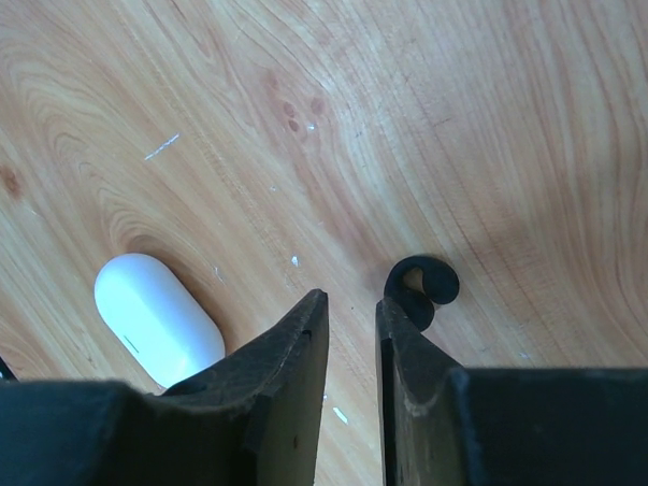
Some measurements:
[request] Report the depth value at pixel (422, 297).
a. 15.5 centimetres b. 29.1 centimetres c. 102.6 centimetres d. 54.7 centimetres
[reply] a.
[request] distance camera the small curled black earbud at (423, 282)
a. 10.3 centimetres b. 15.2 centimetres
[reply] b.
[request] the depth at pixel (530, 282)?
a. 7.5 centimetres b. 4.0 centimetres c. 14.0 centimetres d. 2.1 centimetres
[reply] c.
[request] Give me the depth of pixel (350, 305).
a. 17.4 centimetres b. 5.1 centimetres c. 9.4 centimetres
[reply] a.
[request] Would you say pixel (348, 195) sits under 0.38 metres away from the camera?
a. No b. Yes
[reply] b.
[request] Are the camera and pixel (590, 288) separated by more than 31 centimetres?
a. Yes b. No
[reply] b.
